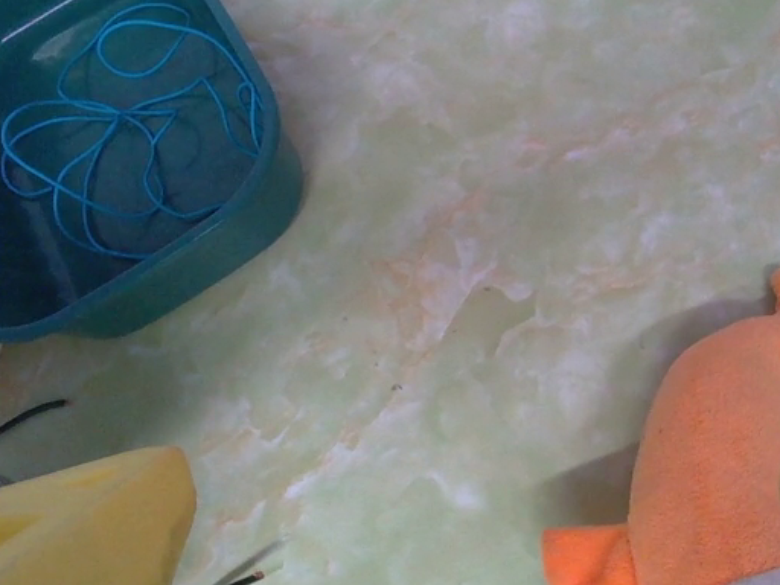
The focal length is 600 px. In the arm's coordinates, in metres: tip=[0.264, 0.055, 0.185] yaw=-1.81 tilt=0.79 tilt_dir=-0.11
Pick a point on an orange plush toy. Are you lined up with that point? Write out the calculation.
Orange plush toy: at (738, 459)
Where the gripper would land if lowered straight down: (538, 457)
Offset right in the image ≈ 0.068 m
Offset up in the image ≈ -0.001 m
Image right, in the arm's axes = (cos(yaw), sin(yaw)) = (cos(-1.81), sin(-1.81)) = (-0.237, -0.972)
Image up, in the arm's axes = (-sin(yaw), cos(yaw)) = (0.972, -0.237)
Move = offset right × image right + offset up × image up = 0.068 × (-0.237, -0.972) + (-0.001) × (0.972, -0.237) = (-0.017, -0.066) m
New position = tip + move = (0.264, 0.055) + (-0.017, -0.066) = (0.247, -0.011) m
Length of the move = √((-0.017)² + (-0.066)²) = 0.068 m
Lined up (within 0.02 m)? 0.068 ≥ 0.02, so no
